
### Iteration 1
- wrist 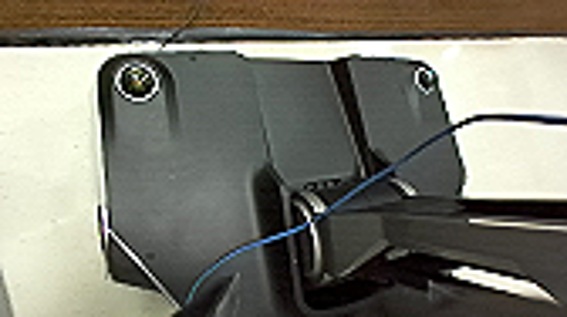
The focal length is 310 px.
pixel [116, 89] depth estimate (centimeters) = 40.4

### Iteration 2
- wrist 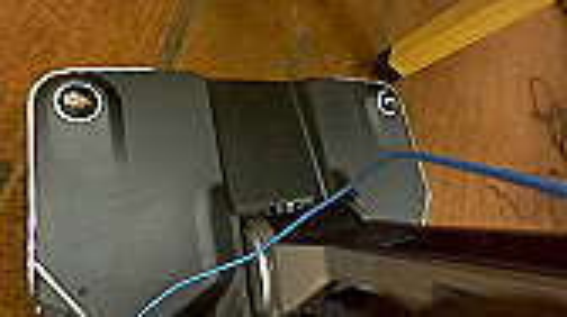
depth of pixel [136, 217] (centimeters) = 38.9
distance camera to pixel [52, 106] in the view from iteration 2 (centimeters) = 37.8

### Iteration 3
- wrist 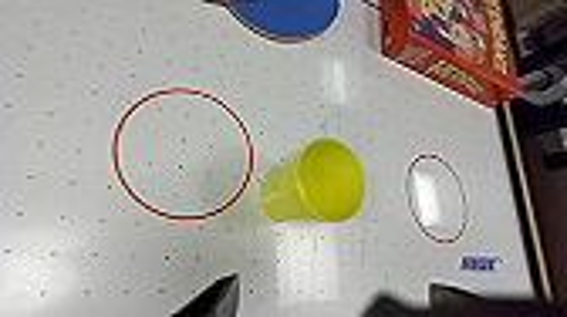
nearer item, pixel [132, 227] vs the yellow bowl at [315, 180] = pixel [132, 227]
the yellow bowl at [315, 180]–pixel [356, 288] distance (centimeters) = 12.6
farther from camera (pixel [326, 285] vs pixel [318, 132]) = pixel [318, 132]
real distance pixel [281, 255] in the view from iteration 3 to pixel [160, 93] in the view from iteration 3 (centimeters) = 19.4
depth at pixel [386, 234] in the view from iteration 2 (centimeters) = 31.9
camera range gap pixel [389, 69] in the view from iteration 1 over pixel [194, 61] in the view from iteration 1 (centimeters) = 15.2
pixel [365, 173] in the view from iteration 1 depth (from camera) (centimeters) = 54.8
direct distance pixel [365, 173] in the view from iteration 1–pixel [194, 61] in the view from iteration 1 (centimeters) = 34.1
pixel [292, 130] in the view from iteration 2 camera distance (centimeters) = 56.0
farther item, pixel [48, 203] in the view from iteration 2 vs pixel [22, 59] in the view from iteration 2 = pixel [22, 59] in the view from iteration 2
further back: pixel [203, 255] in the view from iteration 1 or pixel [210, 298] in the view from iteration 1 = pixel [203, 255] in the view from iteration 1
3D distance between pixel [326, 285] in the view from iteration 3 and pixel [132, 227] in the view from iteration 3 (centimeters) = 19.1
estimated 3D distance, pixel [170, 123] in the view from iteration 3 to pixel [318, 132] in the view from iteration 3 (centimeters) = 16.7
